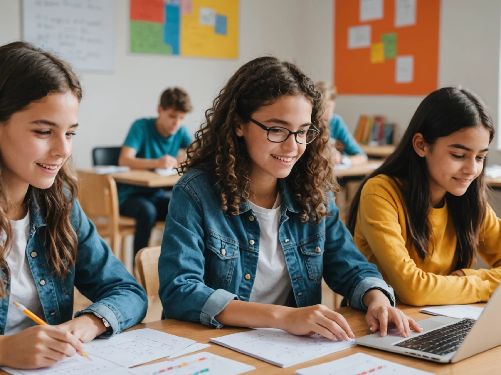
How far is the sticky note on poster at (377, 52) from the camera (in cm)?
530.1
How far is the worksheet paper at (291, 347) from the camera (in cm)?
116.9
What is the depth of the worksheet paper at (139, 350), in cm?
116.3
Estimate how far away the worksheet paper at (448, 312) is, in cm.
146.5
